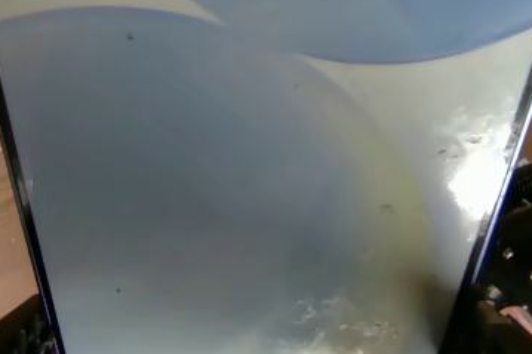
need to line up on the phone at pixel <263, 165>, how much each way
A rough figure will do.

1 centimetre right, then 4 centimetres up

What distance is the phone at pixel <263, 165> from the camera at? A rough figure will do.

7 centimetres

